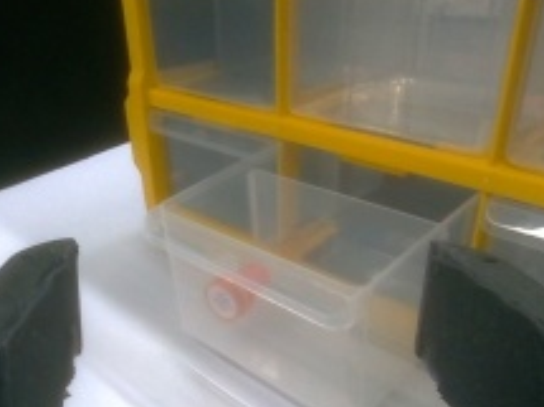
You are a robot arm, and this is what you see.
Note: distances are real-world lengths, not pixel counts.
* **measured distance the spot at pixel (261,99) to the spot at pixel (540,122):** 15.4 centimeters
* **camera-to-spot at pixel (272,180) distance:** 31.0 centimeters
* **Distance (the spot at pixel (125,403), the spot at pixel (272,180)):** 14.7 centimeters
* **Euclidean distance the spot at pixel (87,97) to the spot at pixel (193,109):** 28.1 centimeters
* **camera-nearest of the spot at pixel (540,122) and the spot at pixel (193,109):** The spot at pixel (540,122)
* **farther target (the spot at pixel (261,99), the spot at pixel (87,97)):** The spot at pixel (87,97)
